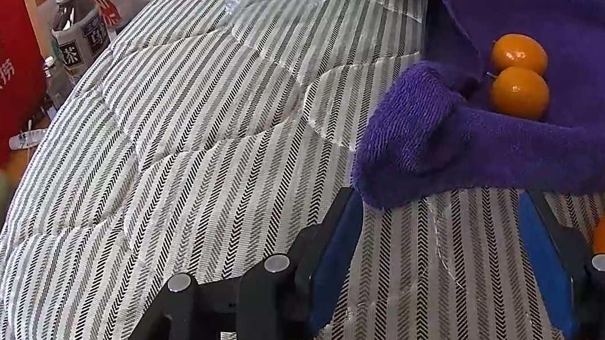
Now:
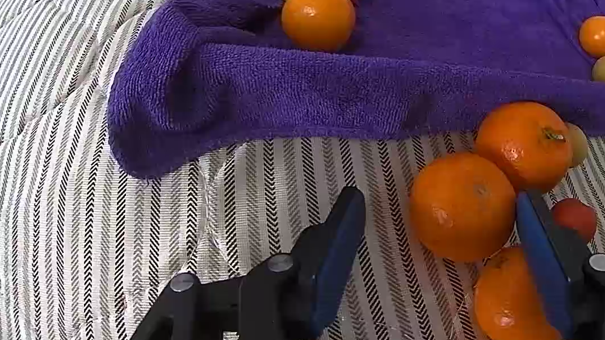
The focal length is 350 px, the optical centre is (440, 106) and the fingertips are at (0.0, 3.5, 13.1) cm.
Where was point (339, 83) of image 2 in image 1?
[544, 145]
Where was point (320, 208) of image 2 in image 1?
[527, 243]
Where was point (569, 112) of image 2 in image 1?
out of view
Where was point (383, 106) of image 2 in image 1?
[574, 166]
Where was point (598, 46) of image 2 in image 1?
out of view
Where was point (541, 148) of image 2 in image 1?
out of view
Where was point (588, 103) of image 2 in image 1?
out of view
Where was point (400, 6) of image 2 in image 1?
[564, 87]
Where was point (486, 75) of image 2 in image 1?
out of view
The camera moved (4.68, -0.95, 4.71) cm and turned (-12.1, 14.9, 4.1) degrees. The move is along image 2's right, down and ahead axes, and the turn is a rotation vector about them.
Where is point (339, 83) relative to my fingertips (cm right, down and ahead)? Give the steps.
Same point in image 1: (544, 145)
Lens distortion: too large to triangulate
Depth ~ 11.8 cm
Right of the camera = (x - centre x) * depth / focal length = (339 - 440) * 11.8 / 350 = -3.4 cm
Down from the camera = (y - centre y) * depth / focal length = (83 - 106) * 11.8 / 350 = -0.8 cm
From the fingertips = (right, down, depth) - fingertips = (-3.4, -0.8, 11.8) - (0.0, 3.5, 13.1) = (-3.4, -4.3, -1.3) cm
Between the fingers? no
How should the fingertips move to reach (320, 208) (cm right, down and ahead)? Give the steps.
Same point in image 1: (527, 243)
Lens distortion: too large to triangulate
Depth ~ 12.0 cm
Right of the camera ~ -4.4 cm
Down from the camera ~ 3.8 cm
From the fingertips = (right, down, depth) - fingertips = (-4.4, 3.8, 12.0) - (0.0, 3.5, 13.1) = (-4.4, 0.3, -1.1) cm
Between the fingers? maybe
